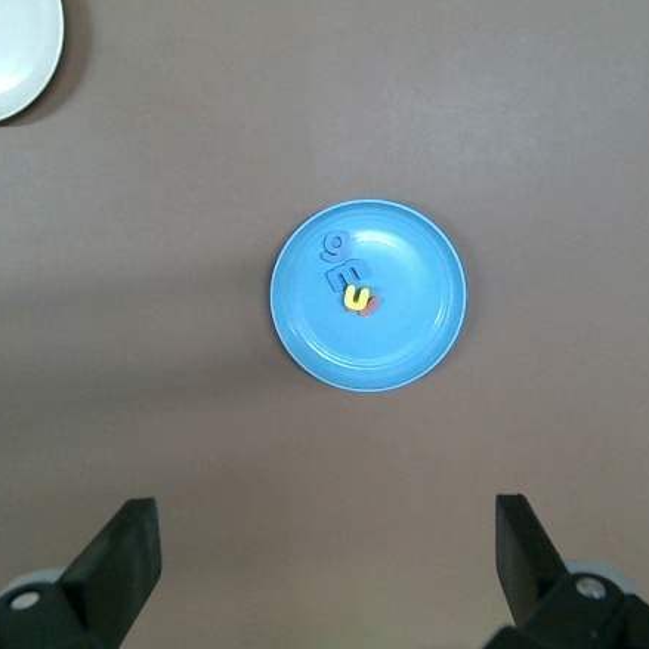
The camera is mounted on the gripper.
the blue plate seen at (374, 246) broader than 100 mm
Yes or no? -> Yes.
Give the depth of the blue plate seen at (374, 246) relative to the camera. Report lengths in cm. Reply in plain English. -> The blue plate seen at (374, 246) sits 58.8 cm from the camera.
